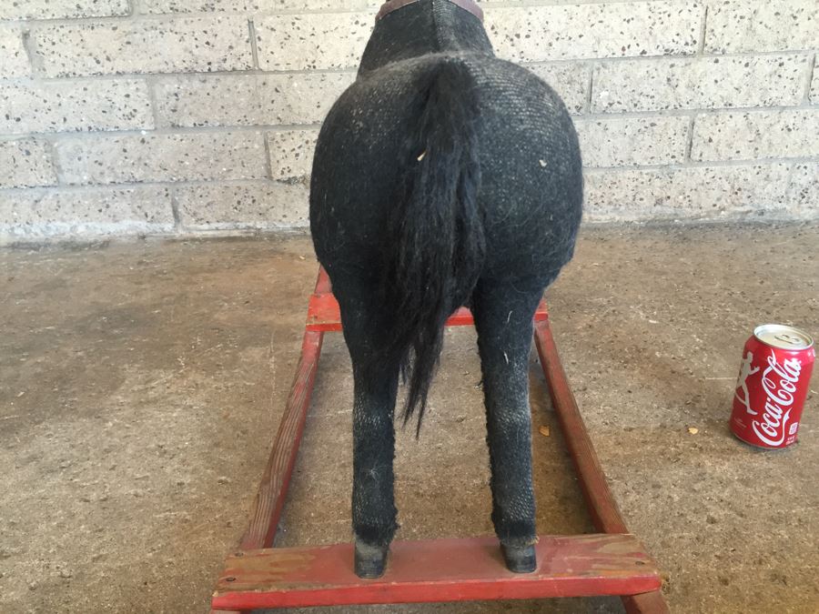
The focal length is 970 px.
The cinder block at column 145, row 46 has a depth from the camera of 5.2 ft.
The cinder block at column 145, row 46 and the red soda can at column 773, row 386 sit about 3.7 ft from each other.
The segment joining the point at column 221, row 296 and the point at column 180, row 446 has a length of 1.4 ft.
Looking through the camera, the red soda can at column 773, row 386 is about 3.4 ft away.
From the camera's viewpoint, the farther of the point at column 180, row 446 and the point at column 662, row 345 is the point at column 662, row 345.
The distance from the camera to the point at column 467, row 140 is 2.2 ft.
